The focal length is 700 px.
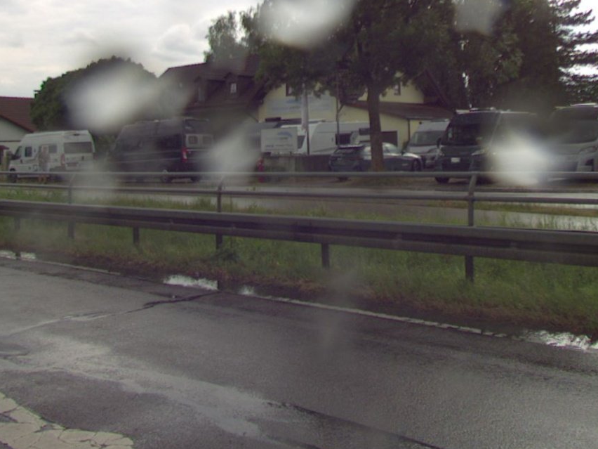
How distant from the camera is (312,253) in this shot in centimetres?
989

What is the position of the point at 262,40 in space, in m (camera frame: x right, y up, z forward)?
(-3.94, 19.48, 74.70)

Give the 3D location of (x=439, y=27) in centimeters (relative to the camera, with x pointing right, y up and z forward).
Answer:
(427, 579, 2093)

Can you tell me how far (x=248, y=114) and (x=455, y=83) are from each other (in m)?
17.1

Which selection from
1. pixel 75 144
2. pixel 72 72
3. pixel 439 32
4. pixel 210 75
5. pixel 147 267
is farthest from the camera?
pixel 210 75

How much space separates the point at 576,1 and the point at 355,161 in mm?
43483

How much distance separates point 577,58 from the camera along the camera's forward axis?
63.0 metres

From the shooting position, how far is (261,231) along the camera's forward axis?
30.1ft

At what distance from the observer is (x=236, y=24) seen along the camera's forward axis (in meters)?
74.2

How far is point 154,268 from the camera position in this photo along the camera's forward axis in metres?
9.62

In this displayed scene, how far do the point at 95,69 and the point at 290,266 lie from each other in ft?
111

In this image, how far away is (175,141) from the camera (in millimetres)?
31837

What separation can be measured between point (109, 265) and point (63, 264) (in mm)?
1709

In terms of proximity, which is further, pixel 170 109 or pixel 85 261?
pixel 170 109

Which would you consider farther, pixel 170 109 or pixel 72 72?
pixel 170 109

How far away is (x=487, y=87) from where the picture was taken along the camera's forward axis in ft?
166

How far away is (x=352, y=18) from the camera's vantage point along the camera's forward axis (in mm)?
22033

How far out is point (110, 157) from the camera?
107 feet

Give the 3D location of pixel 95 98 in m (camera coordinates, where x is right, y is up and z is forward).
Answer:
(-11.61, 6.99, 39.12)

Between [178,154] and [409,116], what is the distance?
45.4ft

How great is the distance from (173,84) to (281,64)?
27192 mm

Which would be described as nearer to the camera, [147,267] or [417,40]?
[147,267]

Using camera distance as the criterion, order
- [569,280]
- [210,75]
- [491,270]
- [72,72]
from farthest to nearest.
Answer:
[210,75] > [72,72] > [491,270] > [569,280]
